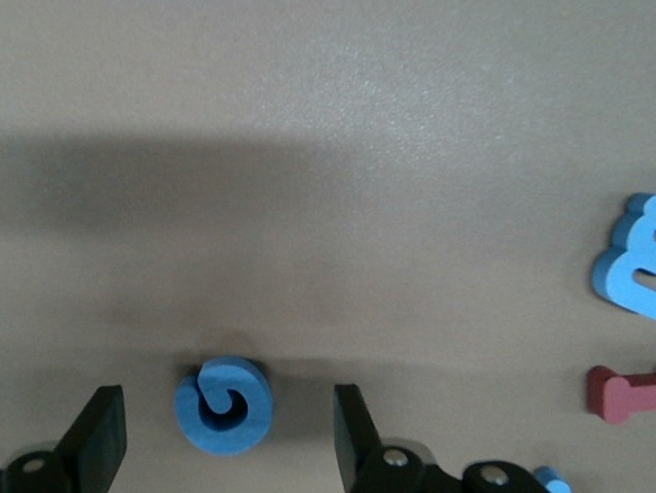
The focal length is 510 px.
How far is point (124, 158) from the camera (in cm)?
16.1
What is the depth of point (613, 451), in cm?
17.5
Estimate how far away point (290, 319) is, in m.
0.168
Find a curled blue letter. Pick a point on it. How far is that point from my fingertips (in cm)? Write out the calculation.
Where the fingertips would meet: at (228, 405), depth ≈ 16.4 cm
Curled blue letter: at (224, 405), depth ≈ 16.4 cm
Forward = object depth − fingertip depth = 16.4 − 16.4 = 0.0 cm
Right of the fingertips ≈ -0.1 cm
Down from the fingertips ≈ 0.0 cm
Straight-line distance = √(forward² + right² + down²) = √(0.0² + (-0.1)² + 0.0²) = 0.1 cm
